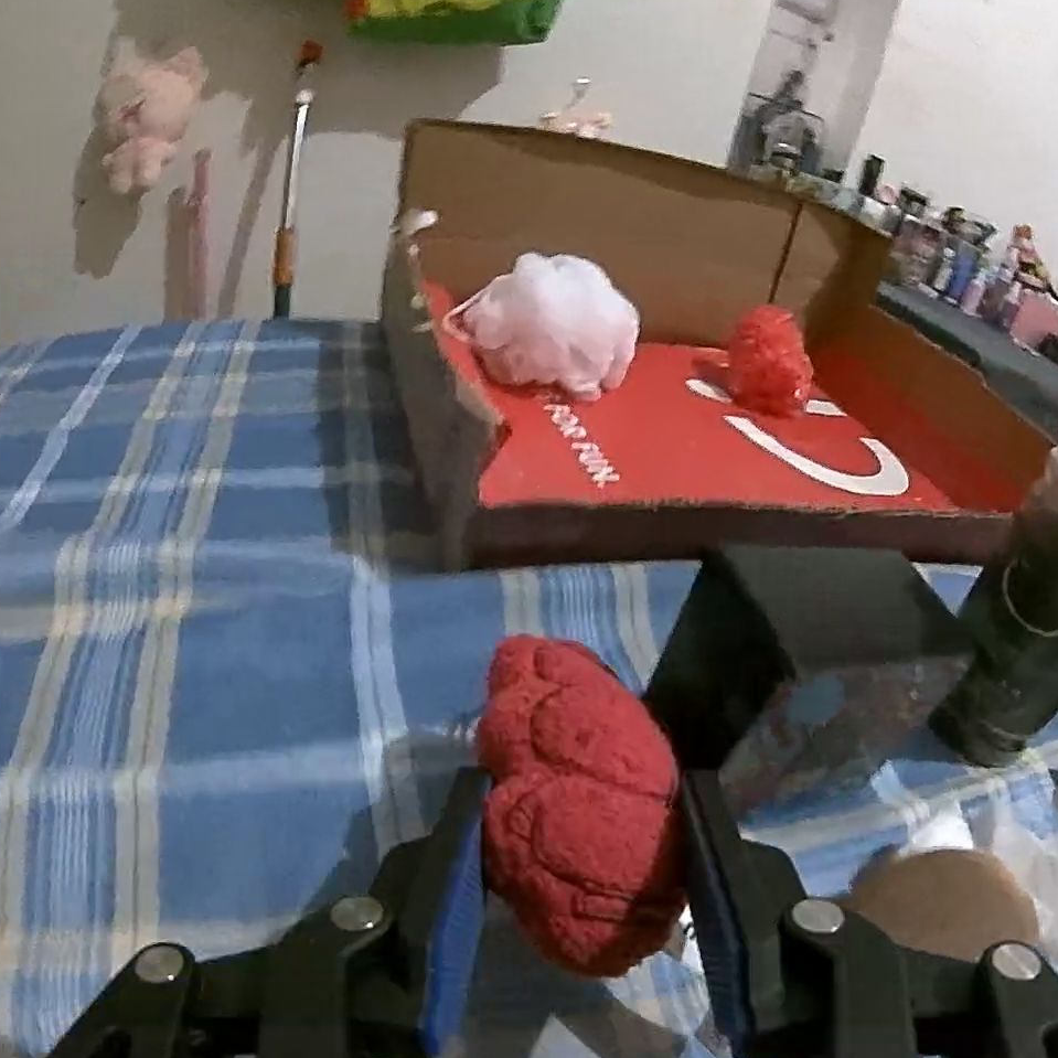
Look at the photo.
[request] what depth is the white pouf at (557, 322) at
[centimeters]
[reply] about 32.0 cm
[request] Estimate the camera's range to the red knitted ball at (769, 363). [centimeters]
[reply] about 39.0 cm
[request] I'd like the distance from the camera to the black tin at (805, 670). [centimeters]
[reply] about 13.3 cm
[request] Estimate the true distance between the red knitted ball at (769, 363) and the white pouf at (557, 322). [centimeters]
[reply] about 14.7 cm
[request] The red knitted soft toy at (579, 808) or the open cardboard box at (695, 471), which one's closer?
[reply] the red knitted soft toy
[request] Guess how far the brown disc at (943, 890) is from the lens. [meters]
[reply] about 0.136 m
